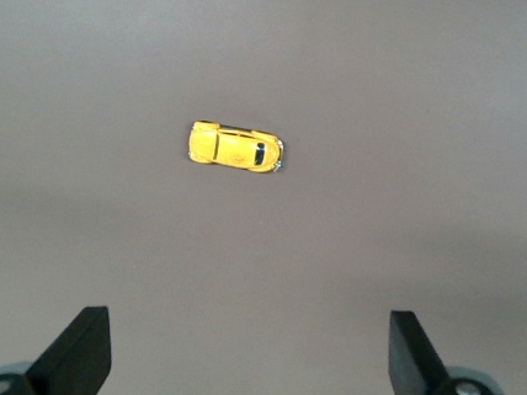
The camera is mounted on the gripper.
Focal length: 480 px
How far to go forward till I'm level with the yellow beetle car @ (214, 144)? About 38.1 cm.
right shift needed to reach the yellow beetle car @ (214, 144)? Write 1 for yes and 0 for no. 0
